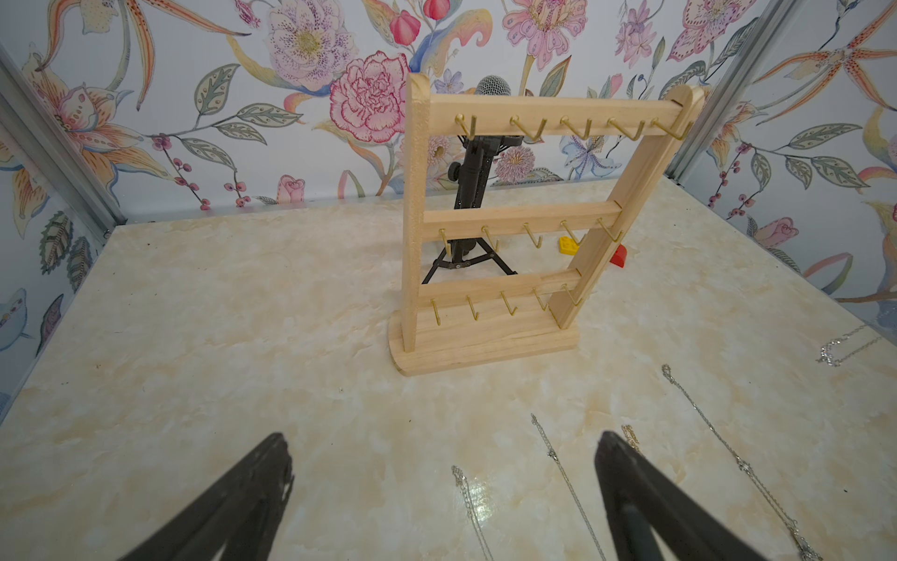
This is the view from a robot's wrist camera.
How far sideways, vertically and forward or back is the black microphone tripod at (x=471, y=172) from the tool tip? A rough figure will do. Right 3 centimeters, then up 2 centimeters, then forward 31 centimeters
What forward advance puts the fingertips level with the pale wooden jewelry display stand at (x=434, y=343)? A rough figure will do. 25 centimeters
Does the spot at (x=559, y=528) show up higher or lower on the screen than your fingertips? Lower
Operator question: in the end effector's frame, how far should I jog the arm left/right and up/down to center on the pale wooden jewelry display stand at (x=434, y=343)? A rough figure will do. Left 1 centimeter, then down 16 centimeters
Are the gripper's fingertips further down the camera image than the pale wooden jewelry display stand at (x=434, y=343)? Yes
